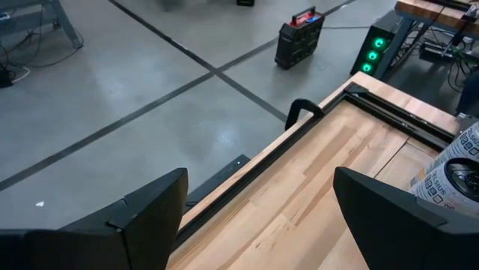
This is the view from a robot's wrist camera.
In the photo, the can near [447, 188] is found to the right of the gripper.
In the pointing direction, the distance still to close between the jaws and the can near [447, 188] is 11.7 cm.
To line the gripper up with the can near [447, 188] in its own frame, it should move 20.1 cm right and 7.8 cm down.
